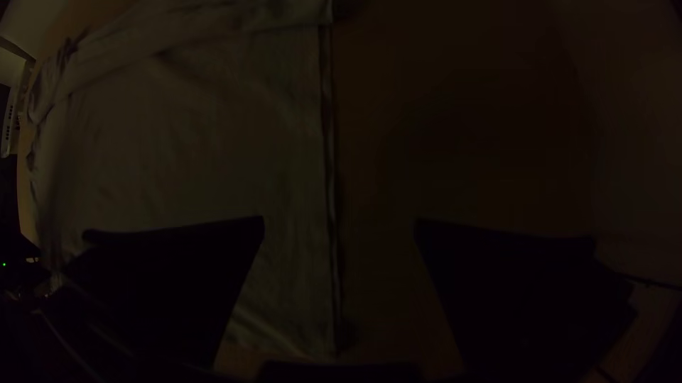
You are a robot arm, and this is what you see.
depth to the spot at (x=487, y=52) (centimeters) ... 17.7
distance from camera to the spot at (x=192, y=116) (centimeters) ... 17.1
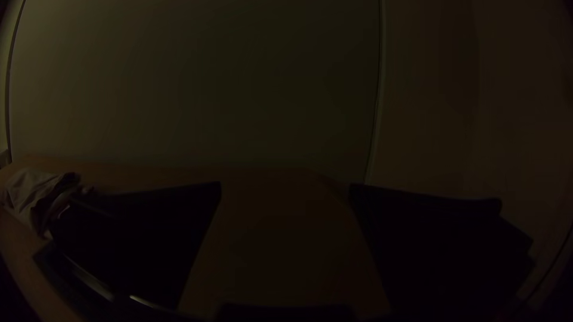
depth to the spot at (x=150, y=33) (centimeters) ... 43.9
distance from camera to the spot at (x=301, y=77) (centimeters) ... 58.9
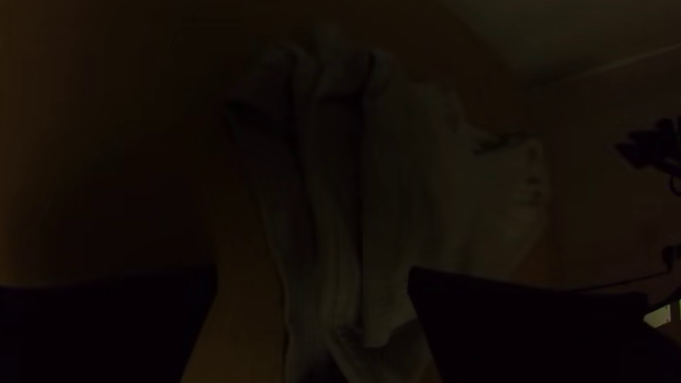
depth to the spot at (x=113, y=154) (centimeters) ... 10.4
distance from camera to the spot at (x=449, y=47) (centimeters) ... 40.6
